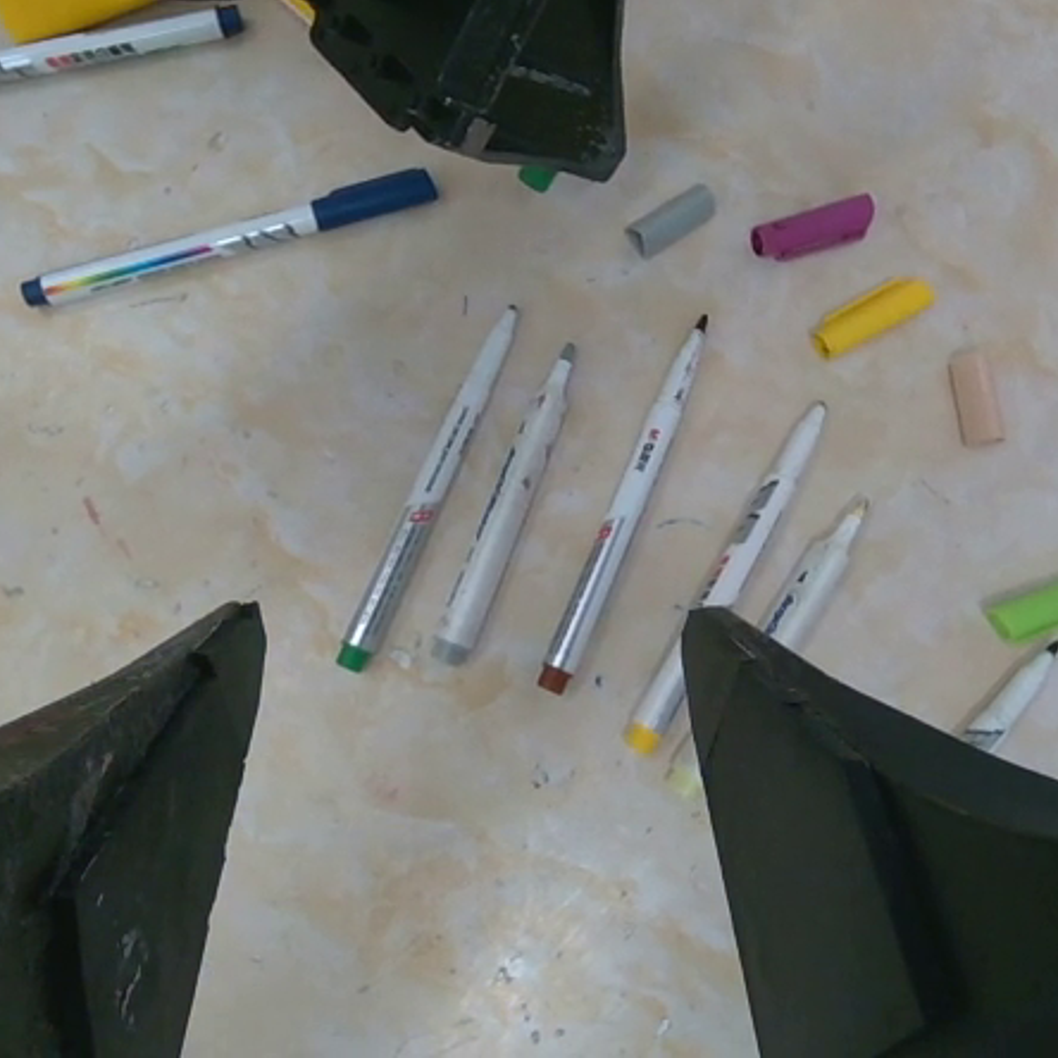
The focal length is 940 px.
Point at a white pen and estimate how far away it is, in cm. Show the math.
Pixel: (503, 520)
Opposite edges: (445, 663), (573, 345)
Size in pixels = √((573 - 445)² + (663 - 345)²) = 343 px
Real size ≈ 11.2 cm
Depth = focal length · real size / size in pixels = 940 · 11.2 / 343 = 30.7 cm
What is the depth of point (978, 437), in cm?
31.1
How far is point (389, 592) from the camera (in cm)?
29.5
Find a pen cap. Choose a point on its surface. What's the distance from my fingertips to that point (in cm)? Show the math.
Where the fingertips would meet: pixel (476, 620), depth ≈ 14.9 cm
Pen cap: pixel (894, 301), depth ≈ 31.3 cm
Forward = object depth - fingertip depth = 31.3 - 14.9 = 16.4 cm
Right of the fingertips ≈ 13.7 cm
Down from the fingertips ≈ -8.5 cm
Total distance = √(forward² + right² + down²) = √(16.4² + 13.7² + (-8.5)²) = 23.0 cm
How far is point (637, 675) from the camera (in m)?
0.301
